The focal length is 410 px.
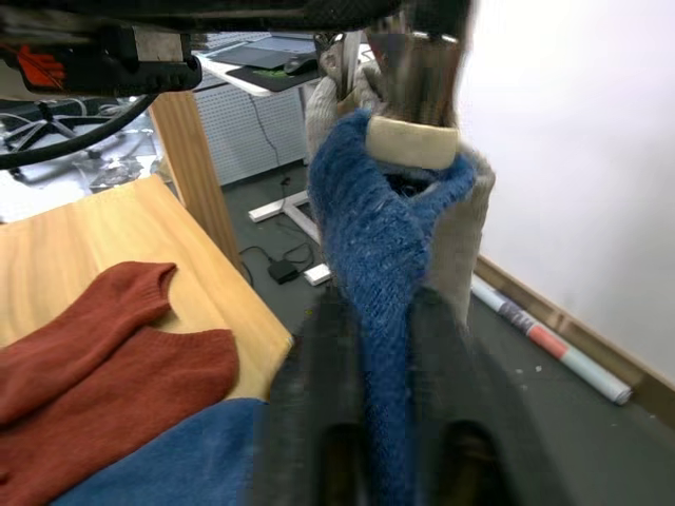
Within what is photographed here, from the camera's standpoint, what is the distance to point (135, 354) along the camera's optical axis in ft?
0.99

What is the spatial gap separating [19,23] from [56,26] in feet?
0.04

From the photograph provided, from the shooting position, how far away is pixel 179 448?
0.805 feet

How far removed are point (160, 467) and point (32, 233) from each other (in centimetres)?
36.9

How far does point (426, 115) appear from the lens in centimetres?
10.4

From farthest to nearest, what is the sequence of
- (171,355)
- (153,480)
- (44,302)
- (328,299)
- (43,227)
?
(43,227)
(44,302)
(171,355)
(153,480)
(328,299)

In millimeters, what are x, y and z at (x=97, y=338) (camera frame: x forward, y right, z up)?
(316, -185, -70)

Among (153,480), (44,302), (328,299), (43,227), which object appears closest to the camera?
(328,299)

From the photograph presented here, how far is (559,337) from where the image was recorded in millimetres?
1038

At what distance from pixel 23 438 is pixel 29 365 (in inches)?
2.36

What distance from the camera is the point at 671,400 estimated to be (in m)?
0.86

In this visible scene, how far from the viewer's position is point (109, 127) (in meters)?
0.17

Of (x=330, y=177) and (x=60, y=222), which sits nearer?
(x=330, y=177)

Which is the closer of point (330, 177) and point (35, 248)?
point (330, 177)

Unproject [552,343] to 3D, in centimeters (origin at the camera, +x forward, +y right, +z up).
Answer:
(102.9, 54.2, -23.8)

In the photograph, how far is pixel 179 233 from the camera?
440 millimetres

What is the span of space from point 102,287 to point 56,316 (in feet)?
0.15

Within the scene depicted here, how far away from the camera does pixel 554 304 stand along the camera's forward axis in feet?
3.43

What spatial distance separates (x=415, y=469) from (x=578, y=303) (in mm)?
1095

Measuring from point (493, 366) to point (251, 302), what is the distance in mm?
296

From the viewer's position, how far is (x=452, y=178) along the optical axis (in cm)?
11.0

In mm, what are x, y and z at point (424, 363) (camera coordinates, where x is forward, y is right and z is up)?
(65, 14, -18)

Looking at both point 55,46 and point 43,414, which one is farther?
point 43,414
